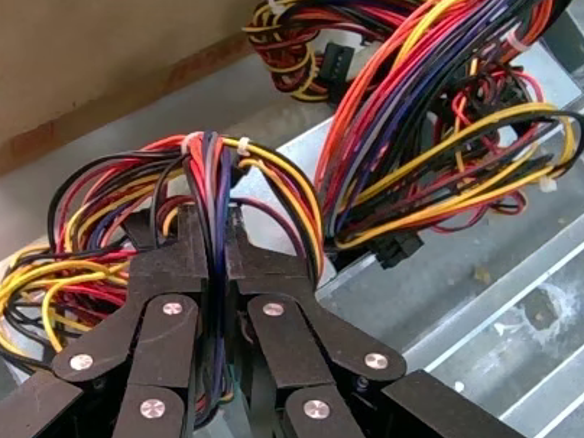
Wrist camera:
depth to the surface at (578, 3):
37.3 centimeters.
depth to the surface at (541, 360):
49.8 centimeters.
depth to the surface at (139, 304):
11.6 centimeters.
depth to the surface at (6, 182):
48.2 centimeters.
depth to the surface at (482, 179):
24.9 centimeters.
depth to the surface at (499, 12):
22.4 centimeters.
